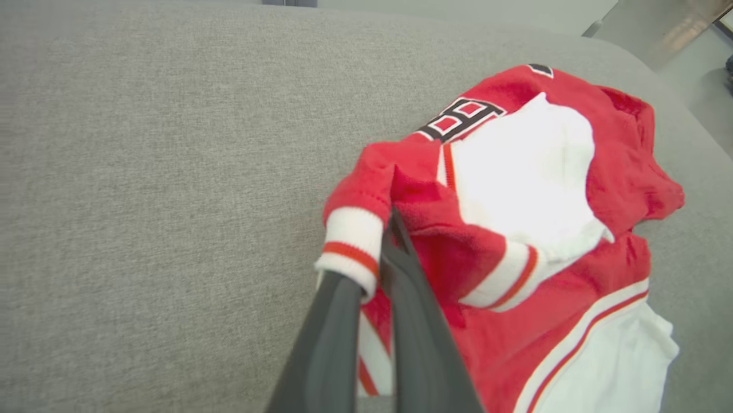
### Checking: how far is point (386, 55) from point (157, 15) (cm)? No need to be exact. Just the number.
20

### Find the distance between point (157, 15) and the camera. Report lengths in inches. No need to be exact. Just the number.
9

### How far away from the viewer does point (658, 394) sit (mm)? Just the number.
182

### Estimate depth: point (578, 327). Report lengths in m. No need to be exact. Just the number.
0.17

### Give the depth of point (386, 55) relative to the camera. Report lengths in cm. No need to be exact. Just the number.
26

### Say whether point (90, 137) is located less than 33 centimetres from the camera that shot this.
Yes

